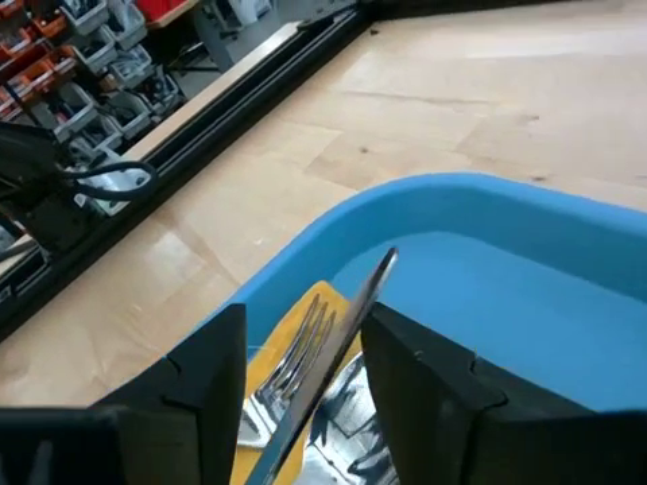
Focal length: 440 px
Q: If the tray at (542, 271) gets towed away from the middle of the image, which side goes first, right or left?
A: right
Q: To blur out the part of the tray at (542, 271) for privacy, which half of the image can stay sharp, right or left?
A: left
